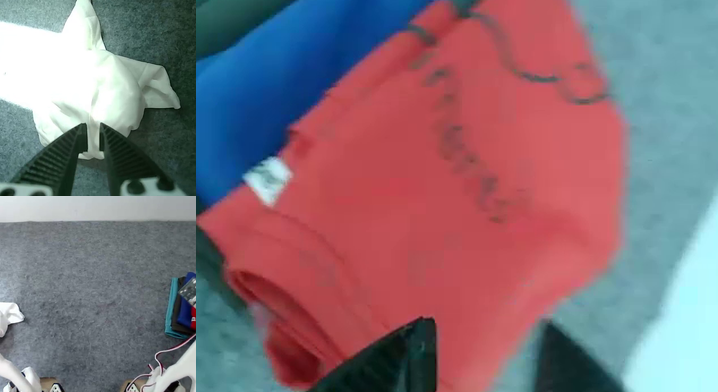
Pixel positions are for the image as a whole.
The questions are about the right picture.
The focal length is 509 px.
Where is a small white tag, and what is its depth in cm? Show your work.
Position in the image: (267, 181)
Edges: (258, 165), (281, 192)
Size in pixels = √((281 - 258)² + (192 - 165)²) = 35 px
Actual size ≈ 1.0 cm
Depth = focal length · actual size / size in pixels = 509 · 1.0 / 35 = 14.5 cm
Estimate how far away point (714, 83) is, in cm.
40.4
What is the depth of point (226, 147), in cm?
14.2
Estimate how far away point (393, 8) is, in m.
0.17
